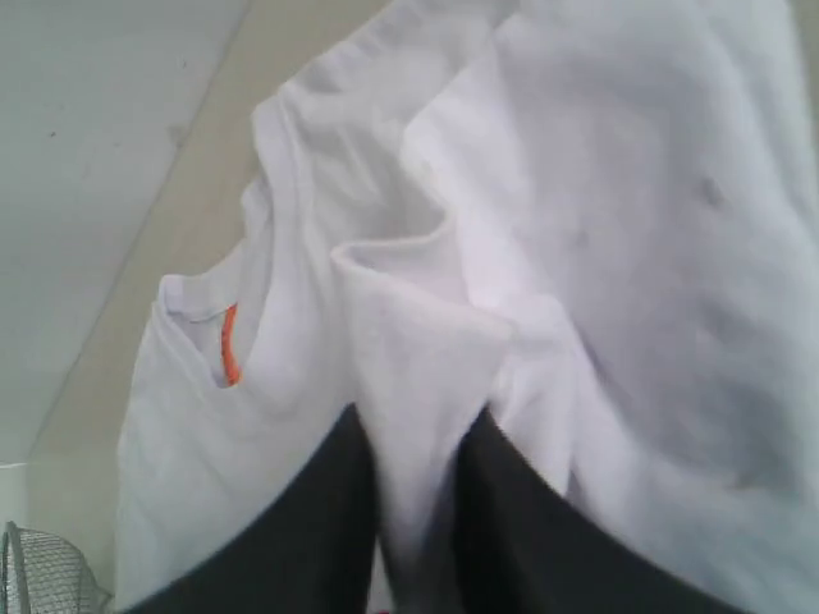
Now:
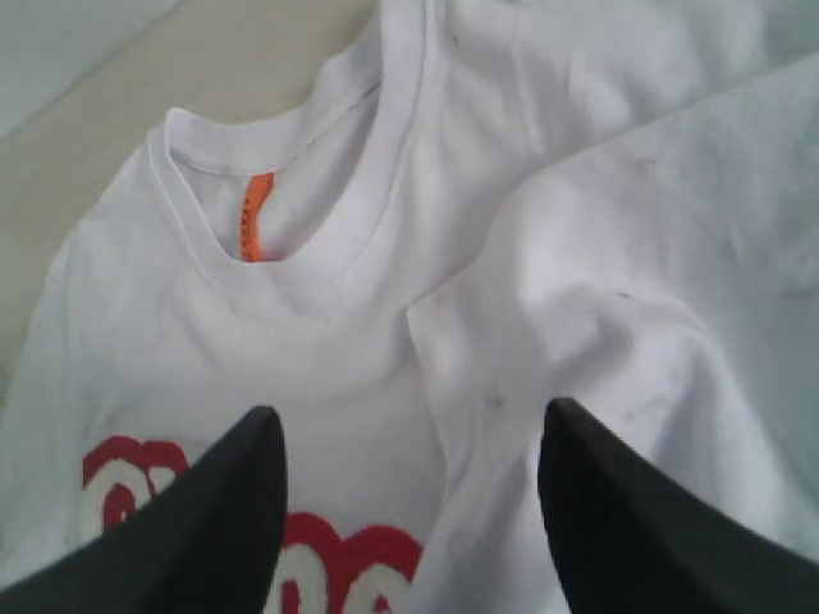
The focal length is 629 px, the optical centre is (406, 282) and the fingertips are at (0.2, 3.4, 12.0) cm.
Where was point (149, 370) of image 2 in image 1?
[188, 517]
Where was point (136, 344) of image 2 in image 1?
[178, 497]
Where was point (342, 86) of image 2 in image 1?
[256, 208]
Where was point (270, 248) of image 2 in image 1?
[243, 367]
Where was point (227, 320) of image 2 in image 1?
[229, 447]
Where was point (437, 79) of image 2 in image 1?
[306, 174]
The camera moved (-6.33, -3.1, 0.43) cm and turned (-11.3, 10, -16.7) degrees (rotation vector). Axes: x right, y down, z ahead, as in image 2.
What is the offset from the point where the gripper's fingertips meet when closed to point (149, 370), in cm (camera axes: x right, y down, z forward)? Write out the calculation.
In image 1: (188, 517)
Lens distortion: small
Corrected for the turn = (188, 517) rotated by (11.3, -10, 16.7) degrees = (25, 309)
Shift in x = 25 - 149 = -124 px
Pixels from centre = 25 - 406 = -381 px
Depth = (focal length × move right - pixels from centre × move ahead) / shift = (629 × (-6.33) - (-381) × 0.43) / (-124) = (-3981.57 - (-163.83)) / (-124) = -3817.74 / (-124) = 30.8 cm
Right of the camera = (x - centre x) × depth / focal length = (149 - 406) × 30.8 / 629 = -12.6 cm
Down from the camera = (y - centre y) × depth / focal length = (370 - 282) × 30.8 / 629 = 4.3 cm
From the fingertips = (right, down, depth) - fingertips = (-12.6, 4.3, 30.8) - (0.2, 3.4, 12.0) = (-12.8, 0.9, 18.8) cm
Would closing now pinch that exact spot? no
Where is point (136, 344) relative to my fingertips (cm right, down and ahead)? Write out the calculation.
In image 1: (178, 497)
Lens distortion: small
Corrected for the turn = (178, 497) rotated by (11.3, -10, 16.7) degrees = (18, 287)
Shift in x = 18 - 136 = -118 px
Pixels from centre = 18 - 406 = -388 px
Depth = (focal length × move right - pixels from centre × move ahead) / shift = (629 × (-6.33) - (-388) × 0.43) / (-118) = (-3981.57 - (-166.84)) / (-118) = -3814.73 / (-118) = 32.3 cm
Right of the camera = (x - centre x) × depth / focal length = (136 - 406) × 32.3 / 629 = -13.9 cm
Down from the camera = (y - centre y) × depth / focal length = (344 - 282) × 32.3 / 629 = 3.2 cm
From the fingertips = (right, down, depth) - fingertips = (-13.9, 3.2, 32.3) - (0.2, 3.4, 12.0) = (-14.1, -0.2, 20.3) cm
Would closing now pinch that exact spot? no
